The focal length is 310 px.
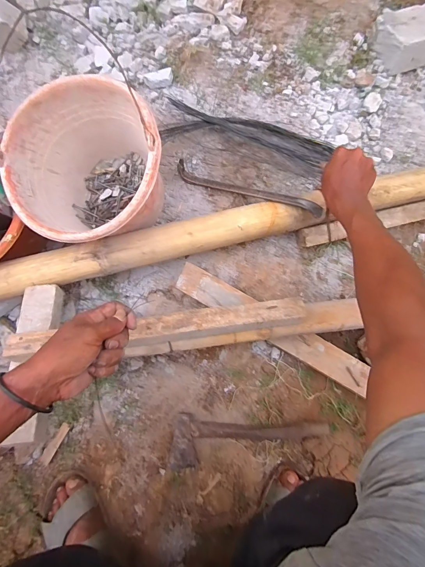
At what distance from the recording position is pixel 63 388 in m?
0.32

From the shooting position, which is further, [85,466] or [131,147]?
[131,147]

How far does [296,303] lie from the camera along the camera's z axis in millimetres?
521

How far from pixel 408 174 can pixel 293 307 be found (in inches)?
14.68

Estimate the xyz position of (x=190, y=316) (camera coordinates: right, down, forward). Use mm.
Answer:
(-36, 54, 507)

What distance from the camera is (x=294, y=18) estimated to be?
776 millimetres

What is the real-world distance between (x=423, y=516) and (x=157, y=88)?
868 mm

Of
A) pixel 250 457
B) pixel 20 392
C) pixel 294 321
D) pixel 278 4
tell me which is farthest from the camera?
pixel 278 4

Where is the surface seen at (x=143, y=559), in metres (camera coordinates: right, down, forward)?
(-0.118, 0.471, 0.529)

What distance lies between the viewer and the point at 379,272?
352 millimetres

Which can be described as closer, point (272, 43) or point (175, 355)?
point (175, 355)

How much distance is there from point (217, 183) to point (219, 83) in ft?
0.92

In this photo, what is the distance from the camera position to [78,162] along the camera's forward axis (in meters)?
0.67

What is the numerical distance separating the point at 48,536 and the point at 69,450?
12.8 centimetres

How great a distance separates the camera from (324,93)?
760 mm

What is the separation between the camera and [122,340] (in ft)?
1.21

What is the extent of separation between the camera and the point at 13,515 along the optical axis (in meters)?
0.56

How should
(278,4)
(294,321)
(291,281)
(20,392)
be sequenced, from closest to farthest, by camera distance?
(20,392) → (294,321) → (291,281) → (278,4)

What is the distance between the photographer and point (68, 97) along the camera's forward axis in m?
0.55

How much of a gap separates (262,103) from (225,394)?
0.66m

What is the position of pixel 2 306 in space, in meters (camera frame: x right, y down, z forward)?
(-0.424, 0.046, 0.625)

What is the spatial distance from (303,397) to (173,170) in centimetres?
55.5

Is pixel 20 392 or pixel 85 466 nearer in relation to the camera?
pixel 20 392
